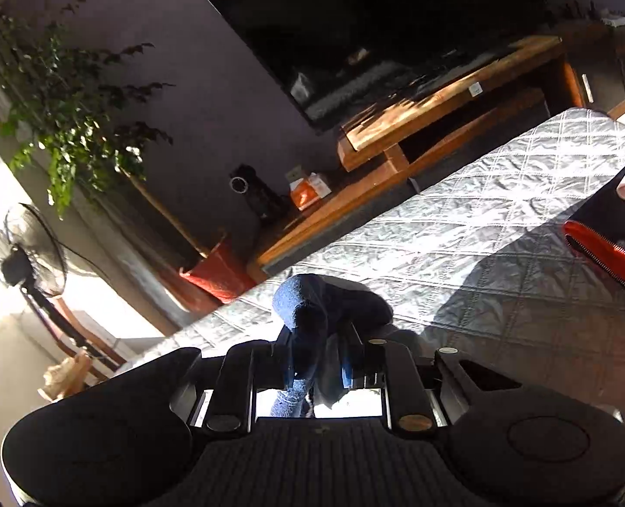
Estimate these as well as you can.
Give the depth of the point at (251, 99) relative to the camera. Tell me briefly. Somewhere near 39.8 in.
From the camera, how far is the point at (68, 261)? Tell me briefly. The camera is 41.3 in from the point at (68, 261).
Quick sanity check: the point at (437, 97) more than 44 in out from the camera? True or false? False
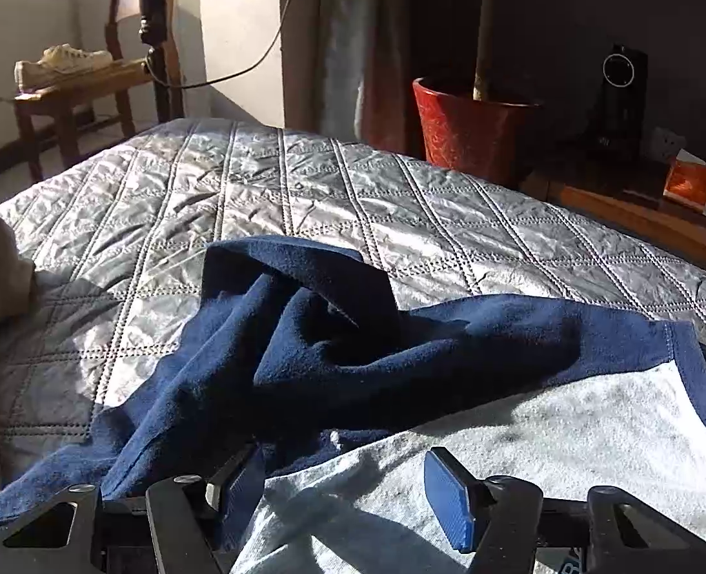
Give the depth of the point at (30, 240) relative to the camera. Tell me briefly. Somewhere near 13.0 in.
From the camera, how far is the white-and-navy shirt @ (574, 429)? Tell me briefly. The camera is 7.3 in from the white-and-navy shirt @ (574, 429).
Quick sanity check: the point at (609, 173) more than 59 in out from the camera? True or false? False
